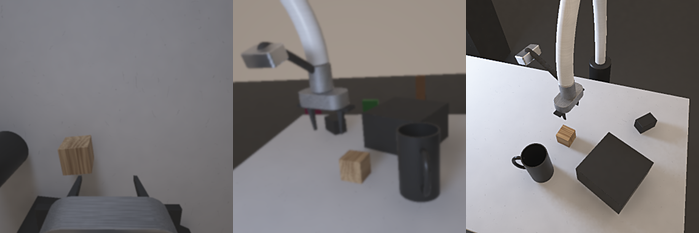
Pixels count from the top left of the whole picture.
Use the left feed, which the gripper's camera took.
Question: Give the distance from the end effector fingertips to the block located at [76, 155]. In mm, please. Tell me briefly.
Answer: The block located at [76, 155] lies roughly 64 millimeters from the fingertips.

